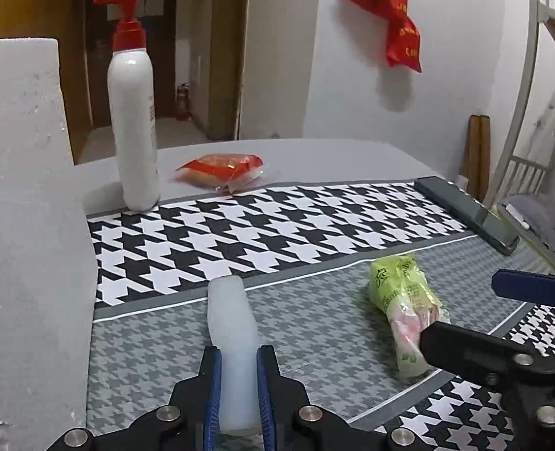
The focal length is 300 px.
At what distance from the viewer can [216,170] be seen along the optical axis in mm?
297

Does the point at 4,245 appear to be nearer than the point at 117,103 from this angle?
Yes

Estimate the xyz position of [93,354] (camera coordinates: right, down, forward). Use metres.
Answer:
(-0.101, 0.069, 0.134)

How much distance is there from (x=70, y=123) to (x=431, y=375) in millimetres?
2720

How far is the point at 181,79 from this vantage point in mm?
3258

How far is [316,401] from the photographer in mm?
134

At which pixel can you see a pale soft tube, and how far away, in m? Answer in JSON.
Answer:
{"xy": [233, 328], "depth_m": 0.131}

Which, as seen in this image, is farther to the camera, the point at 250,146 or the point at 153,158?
the point at 250,146

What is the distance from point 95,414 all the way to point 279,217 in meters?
0.213

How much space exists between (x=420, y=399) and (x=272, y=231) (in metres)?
0.171

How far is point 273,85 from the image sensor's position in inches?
59.19

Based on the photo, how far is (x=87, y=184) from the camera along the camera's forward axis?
0.969ft

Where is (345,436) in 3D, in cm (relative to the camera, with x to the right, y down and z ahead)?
(2.0, 5.3, 6.3)

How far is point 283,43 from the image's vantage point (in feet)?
4.323

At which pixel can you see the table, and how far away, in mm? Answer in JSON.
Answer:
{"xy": [334, 156], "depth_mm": 440}

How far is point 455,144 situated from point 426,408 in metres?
2.166

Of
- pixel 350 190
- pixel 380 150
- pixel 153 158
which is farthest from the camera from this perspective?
pixel 380 150

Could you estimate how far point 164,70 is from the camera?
310.5cm

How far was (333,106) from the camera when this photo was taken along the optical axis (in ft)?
4.315
